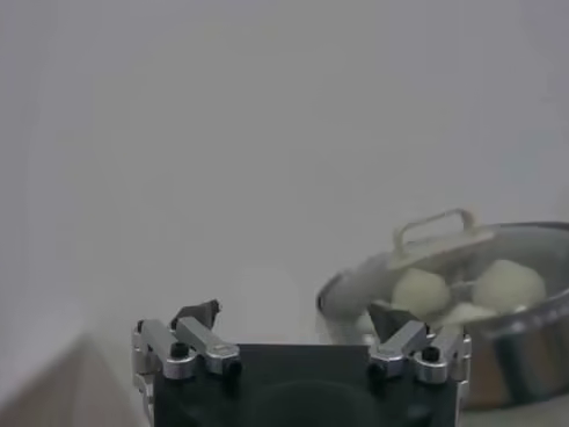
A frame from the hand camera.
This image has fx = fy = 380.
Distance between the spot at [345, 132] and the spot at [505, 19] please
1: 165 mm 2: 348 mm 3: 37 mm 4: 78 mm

2

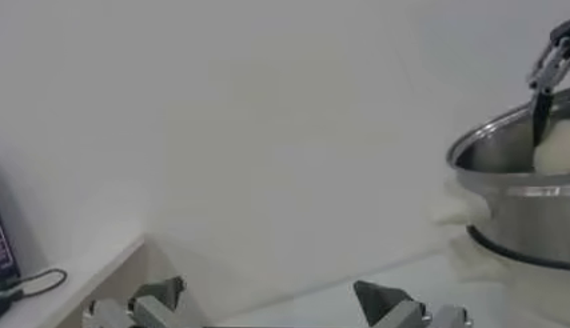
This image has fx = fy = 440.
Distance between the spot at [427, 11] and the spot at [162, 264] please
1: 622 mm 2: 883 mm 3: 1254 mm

1

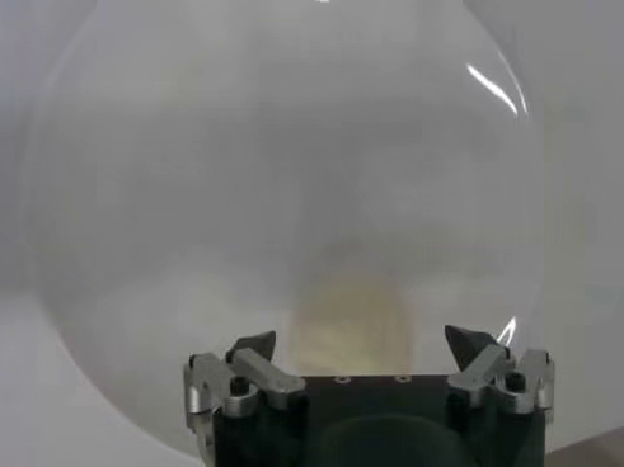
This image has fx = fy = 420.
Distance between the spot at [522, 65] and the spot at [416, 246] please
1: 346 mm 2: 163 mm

2

